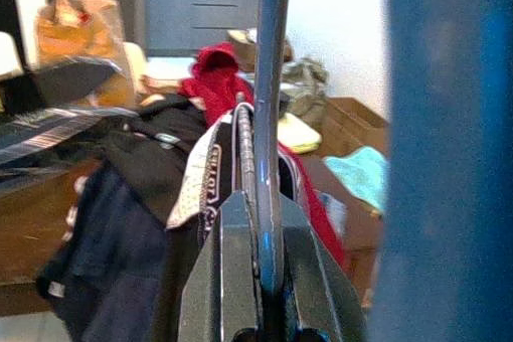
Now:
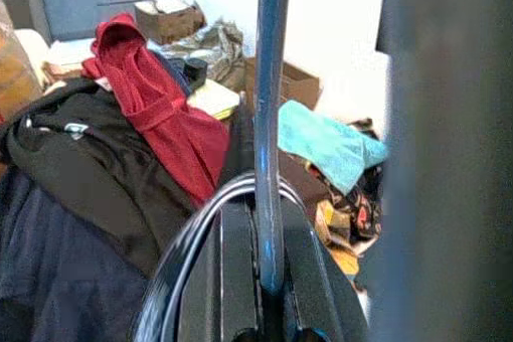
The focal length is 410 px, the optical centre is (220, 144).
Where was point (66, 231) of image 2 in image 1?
[142, 228]
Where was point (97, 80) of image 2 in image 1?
[190, 99]
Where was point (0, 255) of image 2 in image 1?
[82, 239]
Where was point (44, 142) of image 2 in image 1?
[136, 146]
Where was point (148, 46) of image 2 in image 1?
[238, 73]
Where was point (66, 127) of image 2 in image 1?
[157, 136]
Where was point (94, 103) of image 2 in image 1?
[184, 118]
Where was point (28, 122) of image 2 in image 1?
[125, 126]
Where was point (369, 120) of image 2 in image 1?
hidden
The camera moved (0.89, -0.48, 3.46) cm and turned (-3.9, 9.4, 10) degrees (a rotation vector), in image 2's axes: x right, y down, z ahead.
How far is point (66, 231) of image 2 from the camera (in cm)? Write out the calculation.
Match in image 1: (142, 228)
Lens distortion: small
Without the rotation = (142, 228) rotated by (3.9, -9.4, -10) degrees = (85, 221)
Shift in x = 85 - 66 = 19 px
Pixels from centre = 85 - 220 = -135 px
Depth = (focal length × move right - pixels from centre × move ahead) / shift = (410 × 0.89 - (-135) × 3.46) / 19 = (364.9 - (-467.1)) / 19 = 832 / 19 = 43.8 cm
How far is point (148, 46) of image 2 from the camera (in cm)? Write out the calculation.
Match in image 1: (238, 73)
Lens distortion: small
Without the rotation = (238, 73) rotated by (3.9, -9.4, -10) degrees = (155, 47)
Shift in x = 155 - 148 = 7 px, too small to triangulate
Estimated depth ≈ 59.1 cm
